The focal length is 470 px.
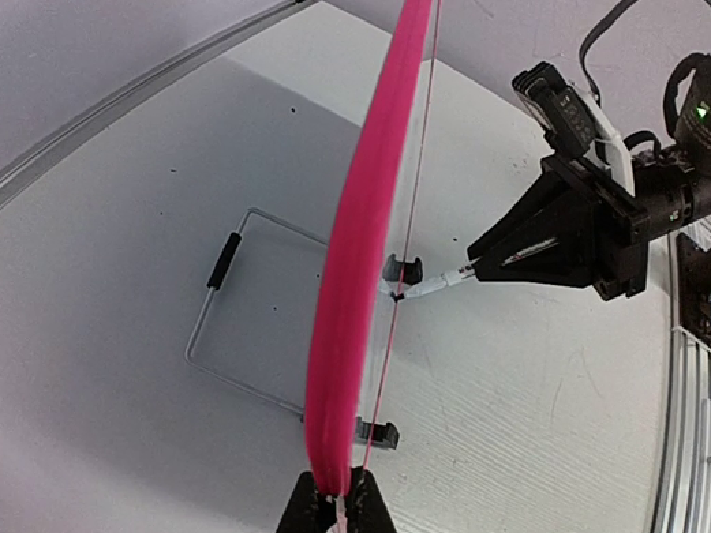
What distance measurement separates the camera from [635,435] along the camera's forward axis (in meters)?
0.418

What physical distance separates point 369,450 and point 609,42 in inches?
25.69

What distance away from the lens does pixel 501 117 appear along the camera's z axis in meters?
0.657

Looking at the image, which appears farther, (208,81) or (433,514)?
(208,81)

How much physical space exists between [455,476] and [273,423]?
0.152 meters

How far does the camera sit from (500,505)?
1.115ft

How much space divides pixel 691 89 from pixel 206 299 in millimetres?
389

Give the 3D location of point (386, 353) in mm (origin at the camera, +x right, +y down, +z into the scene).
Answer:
(27, 74, 387)

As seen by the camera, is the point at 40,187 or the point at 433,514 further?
the point at 40,187

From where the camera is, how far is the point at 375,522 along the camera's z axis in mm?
72

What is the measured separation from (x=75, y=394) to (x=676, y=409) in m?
0.610

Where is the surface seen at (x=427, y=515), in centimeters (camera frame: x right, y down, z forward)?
(5.7, 19.2, 32.1)

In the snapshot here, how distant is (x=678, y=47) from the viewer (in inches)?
20.55

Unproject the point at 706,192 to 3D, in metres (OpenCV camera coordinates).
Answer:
(0.240, -0.048, 0.253)

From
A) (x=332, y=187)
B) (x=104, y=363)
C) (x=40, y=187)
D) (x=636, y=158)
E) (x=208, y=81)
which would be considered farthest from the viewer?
(x=208, y=81)

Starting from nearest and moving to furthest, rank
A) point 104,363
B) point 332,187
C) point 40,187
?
point 104,363 → point 40,187 → point 332,187

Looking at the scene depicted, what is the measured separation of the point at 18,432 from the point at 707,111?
50.7cm

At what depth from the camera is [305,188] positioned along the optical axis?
0.460 meters

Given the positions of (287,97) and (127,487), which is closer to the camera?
(127,487)

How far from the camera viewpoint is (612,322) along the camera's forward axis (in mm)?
495

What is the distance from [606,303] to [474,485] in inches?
11.66

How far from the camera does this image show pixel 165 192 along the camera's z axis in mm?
407

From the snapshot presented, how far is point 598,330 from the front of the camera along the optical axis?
0.481 metres
